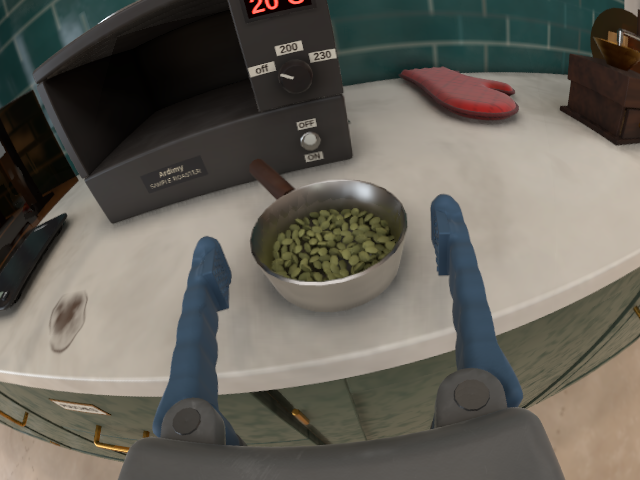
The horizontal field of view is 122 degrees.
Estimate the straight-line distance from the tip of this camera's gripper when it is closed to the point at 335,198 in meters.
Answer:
0.082

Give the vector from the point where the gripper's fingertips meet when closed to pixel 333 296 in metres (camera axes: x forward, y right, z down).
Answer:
(-0.001, 0.005, 0.035)

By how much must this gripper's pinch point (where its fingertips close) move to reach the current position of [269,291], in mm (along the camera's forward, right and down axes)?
(38, -40, 39)

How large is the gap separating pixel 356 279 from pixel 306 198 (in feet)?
0.344

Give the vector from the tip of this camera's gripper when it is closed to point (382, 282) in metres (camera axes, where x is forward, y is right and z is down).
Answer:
(0.009, 0.036, 0.028)

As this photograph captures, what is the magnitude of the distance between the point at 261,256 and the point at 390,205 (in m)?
0.101

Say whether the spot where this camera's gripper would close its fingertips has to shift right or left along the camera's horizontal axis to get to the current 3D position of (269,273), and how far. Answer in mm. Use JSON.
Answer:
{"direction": "left", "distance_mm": 34}

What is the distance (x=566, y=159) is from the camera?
270 mm

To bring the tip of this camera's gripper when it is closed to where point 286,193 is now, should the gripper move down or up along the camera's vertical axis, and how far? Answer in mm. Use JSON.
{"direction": "up", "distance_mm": 36}

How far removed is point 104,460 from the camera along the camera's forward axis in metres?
0.812

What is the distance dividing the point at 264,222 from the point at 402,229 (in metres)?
0.103

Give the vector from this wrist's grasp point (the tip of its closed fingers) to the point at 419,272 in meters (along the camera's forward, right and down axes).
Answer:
(0.025, 0.066, 0.024)

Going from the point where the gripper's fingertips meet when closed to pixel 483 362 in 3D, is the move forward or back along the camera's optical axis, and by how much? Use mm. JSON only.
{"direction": "back", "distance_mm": 107}

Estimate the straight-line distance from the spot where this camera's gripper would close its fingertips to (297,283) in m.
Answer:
0.032

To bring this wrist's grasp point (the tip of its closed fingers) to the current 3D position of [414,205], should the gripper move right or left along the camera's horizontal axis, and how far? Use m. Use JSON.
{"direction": "right", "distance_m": 0.081}

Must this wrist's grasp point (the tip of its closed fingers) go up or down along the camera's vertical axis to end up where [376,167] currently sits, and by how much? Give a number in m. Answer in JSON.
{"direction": "up", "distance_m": 0.077}

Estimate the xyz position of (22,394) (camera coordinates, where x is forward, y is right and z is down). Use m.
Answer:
(0.262, -0.478, 0.248)

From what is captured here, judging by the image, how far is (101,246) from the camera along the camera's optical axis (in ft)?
1.035

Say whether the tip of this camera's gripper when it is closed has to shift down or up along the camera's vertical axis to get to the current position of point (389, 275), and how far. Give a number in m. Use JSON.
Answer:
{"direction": "down", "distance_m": 0.024}

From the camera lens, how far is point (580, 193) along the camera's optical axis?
8.81 inches
